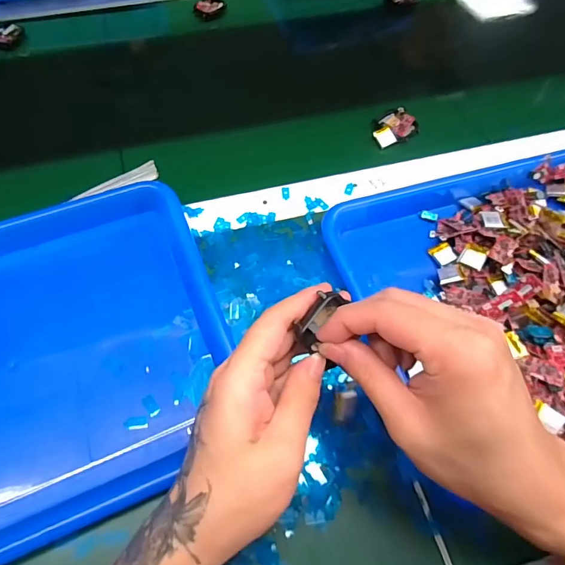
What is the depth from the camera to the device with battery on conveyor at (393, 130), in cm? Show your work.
Edge pixels: (374, 141), (414, 116)
Real size parallel to the image plane ≈ 5.5 cm
Size in the image = √((414 − 374)² + (141 − 116)²) = 47 px
Focal length ≈ 410 px
Depth = focal length × real size / size in the image = 410 × 5.5 / 47 = 48.0 cm
